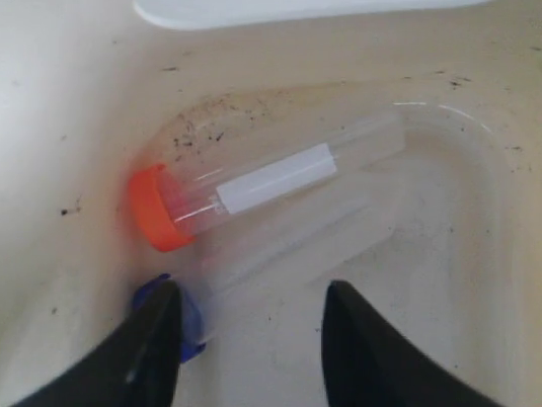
Query: Give a pixel on the orange-red cap, and its distance along the optical axis in cm. Don't guess: give "NOT_FOUND" if it isn't shown.
Result: (x=155, y=208), 18.3cm
Query: For the log: distance between point (x=21, y=295) and point (x=187, y=198)? Answer in cm.
Result: 7.8cm
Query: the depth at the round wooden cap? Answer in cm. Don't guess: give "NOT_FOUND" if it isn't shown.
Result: NOT_FOUND
